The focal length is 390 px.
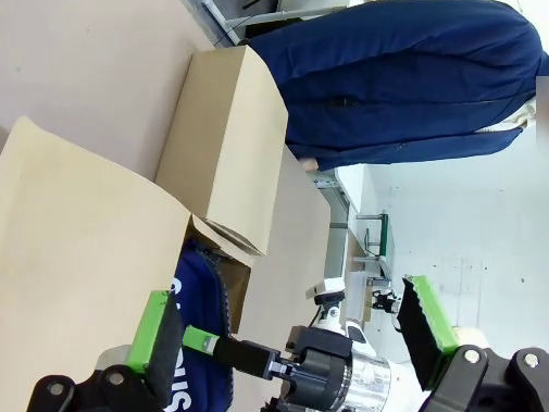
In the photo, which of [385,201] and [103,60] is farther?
[385,201]

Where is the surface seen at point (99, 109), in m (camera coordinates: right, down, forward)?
(-0.181, -0.099, 0.371)

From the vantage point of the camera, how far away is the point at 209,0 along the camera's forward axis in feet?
5.617

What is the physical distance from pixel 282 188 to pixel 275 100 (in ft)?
1.086

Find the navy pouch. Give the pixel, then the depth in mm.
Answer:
[195, 295], 427 mm

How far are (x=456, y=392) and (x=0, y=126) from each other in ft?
1.125

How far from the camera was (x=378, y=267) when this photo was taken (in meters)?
2.551

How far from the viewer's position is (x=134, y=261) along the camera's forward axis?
324 millimetres

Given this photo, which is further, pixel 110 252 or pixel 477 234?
pixel 477 234

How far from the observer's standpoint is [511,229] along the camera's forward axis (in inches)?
115.81

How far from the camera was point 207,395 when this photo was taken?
0.399 metres

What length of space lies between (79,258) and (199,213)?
0.526ft

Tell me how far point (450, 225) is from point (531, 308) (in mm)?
1008

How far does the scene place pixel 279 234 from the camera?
87.4cm

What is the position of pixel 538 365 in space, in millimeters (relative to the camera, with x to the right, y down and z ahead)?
(71, 44, 83)

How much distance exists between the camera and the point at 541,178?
2.822m

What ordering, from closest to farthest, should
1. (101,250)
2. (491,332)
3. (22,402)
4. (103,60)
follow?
(22,402) < (101,250) < (103,60) < (491,332)

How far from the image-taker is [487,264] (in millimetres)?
2916
